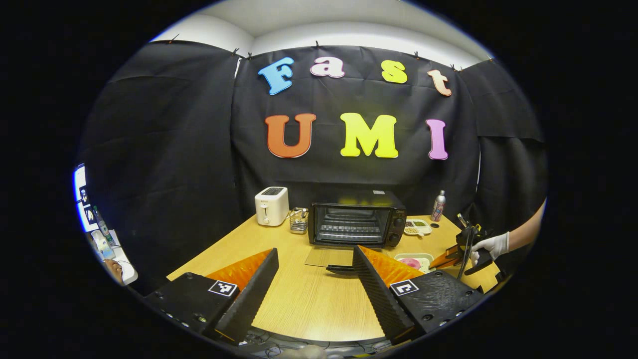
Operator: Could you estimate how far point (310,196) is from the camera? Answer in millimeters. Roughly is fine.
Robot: Looks like 900 millimeters.
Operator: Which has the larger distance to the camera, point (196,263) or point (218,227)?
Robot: That's point (218,227).
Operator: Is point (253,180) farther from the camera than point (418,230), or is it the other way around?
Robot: The more distant is point (253,180).
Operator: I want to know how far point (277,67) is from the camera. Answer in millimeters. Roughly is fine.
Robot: 779 millimeters from the camera.
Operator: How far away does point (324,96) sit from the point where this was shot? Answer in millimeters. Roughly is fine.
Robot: Roughly 798 millimeters.
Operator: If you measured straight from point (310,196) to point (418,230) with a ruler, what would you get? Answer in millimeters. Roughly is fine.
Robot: They're about 602 millimeters apart.
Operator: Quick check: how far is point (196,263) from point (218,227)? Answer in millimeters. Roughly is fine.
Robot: ~489 millimeters
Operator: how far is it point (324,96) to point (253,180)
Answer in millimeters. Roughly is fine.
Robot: roughly 717 millimeters
